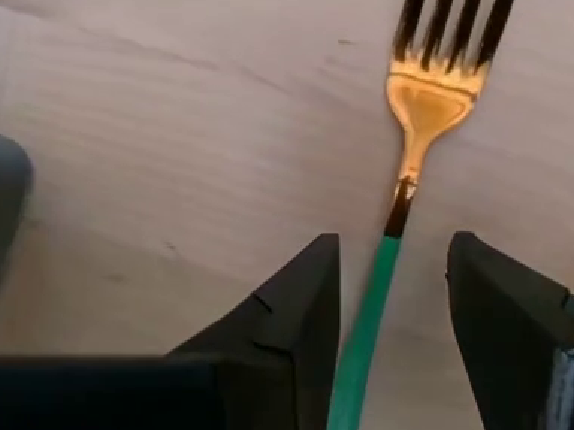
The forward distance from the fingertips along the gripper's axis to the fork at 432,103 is 2 cm.
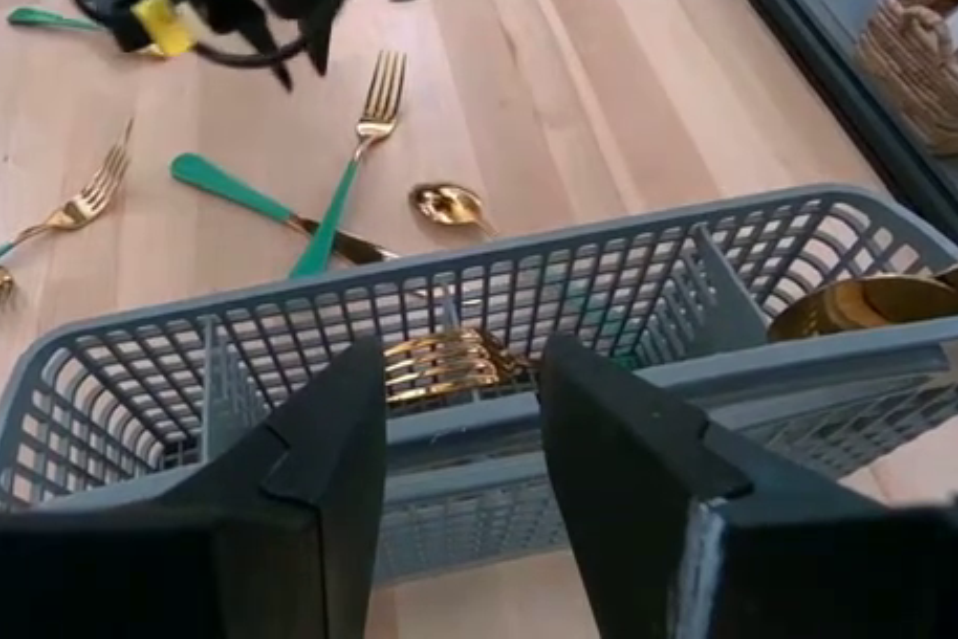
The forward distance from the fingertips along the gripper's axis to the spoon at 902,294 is 7 cm.
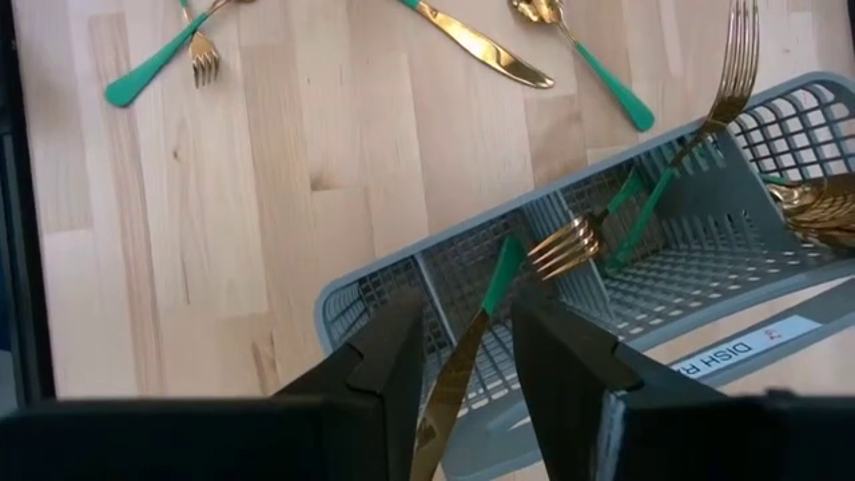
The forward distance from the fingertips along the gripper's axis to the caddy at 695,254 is 19 cm.
